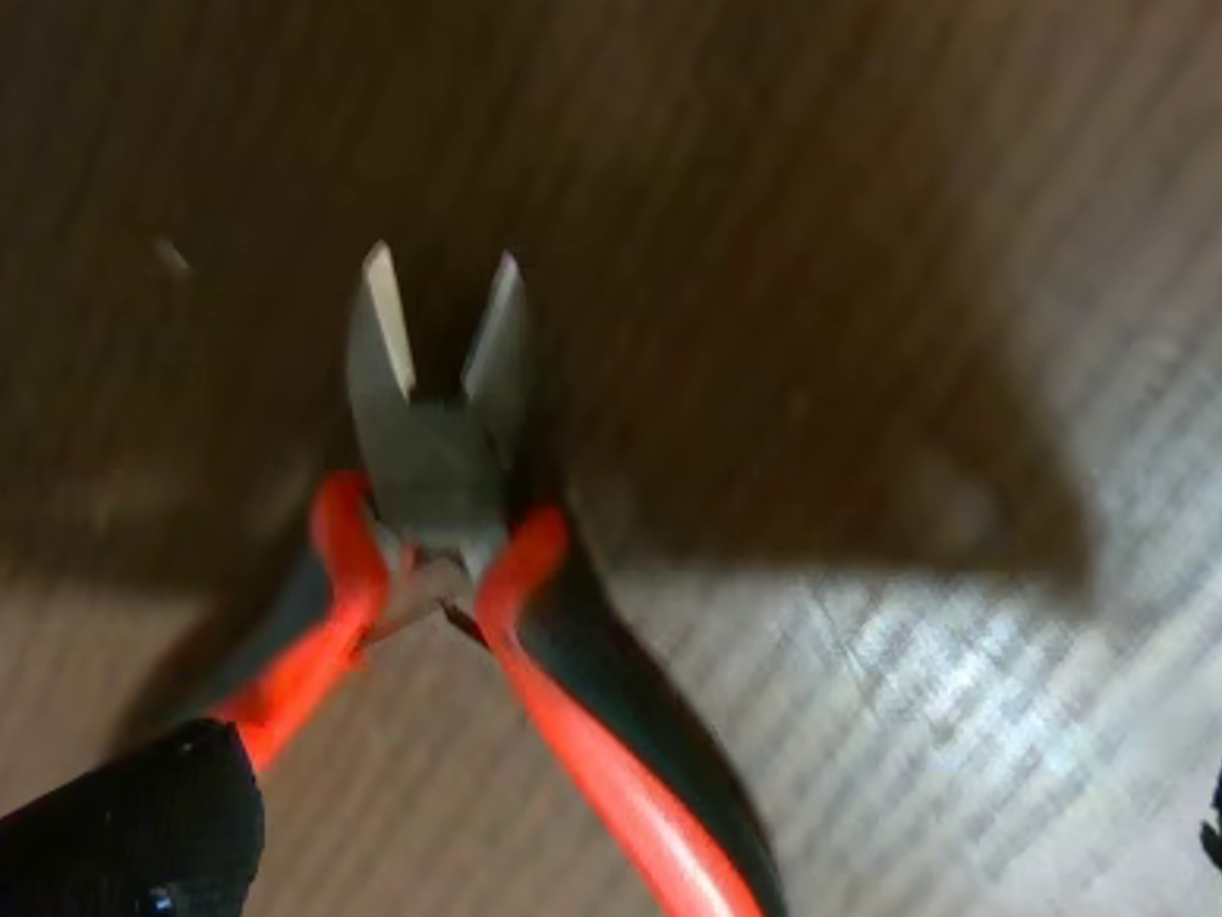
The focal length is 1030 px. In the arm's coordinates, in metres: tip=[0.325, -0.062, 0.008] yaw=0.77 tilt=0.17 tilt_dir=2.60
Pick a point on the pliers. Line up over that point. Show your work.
Pliers: at (445, 537)
Where the gripper would land: (726, 681)
Gap right in the picture ≈ -0.030 m
Gap up in the picture ≈ 0.018 m
Picture right, in the arm's axes = (cos(yaw), sin(yaw)) = (cos(0.77), sin(0.77)) = (0.718, 0.696)
Picture up, in the arm's axes = (-sin(yaw), cos(yaw)) = (-0.696, 0.718)
Move = gap right * picture right + gap up * picture up = -0.030 * (0.718, 0.696) + 0.018 * (-0.696, 0.718) = (-0.034, -0.008) m
Target = tip + move = (0.325, -0.062) + (-0.034, -0.008) = (0.291, -0.070) m
Length of the move = sqrt((-0.034)^2 + (-0.008)^2) = 0.035 m
Lined up before the move (within 0.02 m)? 0.035 >= 0.02, so no
